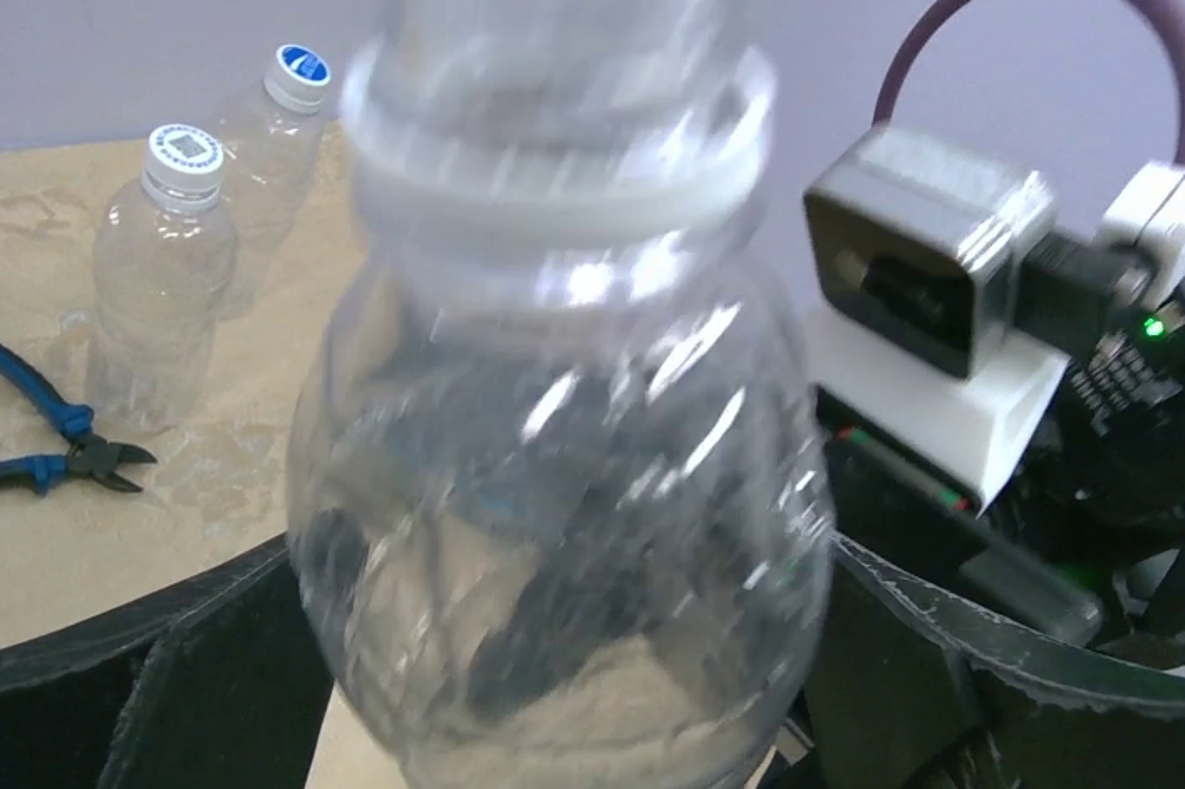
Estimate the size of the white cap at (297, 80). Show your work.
Actual size ~ 3.5 cm
Opposite edges: (285, 106), (313, 50)
Size in the image = sqrt((313 - 285)**2 + (106 - 50)**2) = 63 px
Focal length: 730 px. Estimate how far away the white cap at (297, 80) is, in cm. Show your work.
Depth = focal length * actual size / size in the image = 730 * 3.5 / 63 = 40.6 cm
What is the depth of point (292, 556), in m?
0.115
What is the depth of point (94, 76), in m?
0.504
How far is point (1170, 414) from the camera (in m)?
0.177
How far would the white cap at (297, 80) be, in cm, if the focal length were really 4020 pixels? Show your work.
Depth = focal length * actual size / size in the image = 4020 * 3.5 / 63 = 223.3 cm
